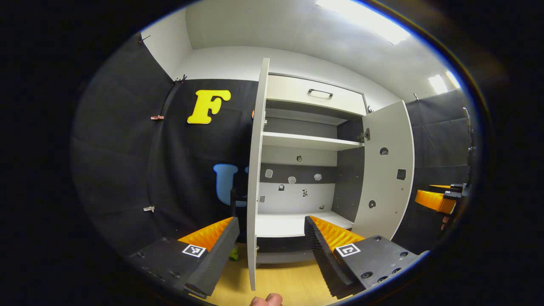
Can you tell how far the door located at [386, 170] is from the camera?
12.1cm
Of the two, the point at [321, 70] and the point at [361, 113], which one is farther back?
the point at [321, 70]
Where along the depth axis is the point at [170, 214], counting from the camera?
22.5cm
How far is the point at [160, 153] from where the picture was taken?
23.3cm
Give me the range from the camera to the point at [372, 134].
15.0cm
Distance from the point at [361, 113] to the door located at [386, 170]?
10.6cm
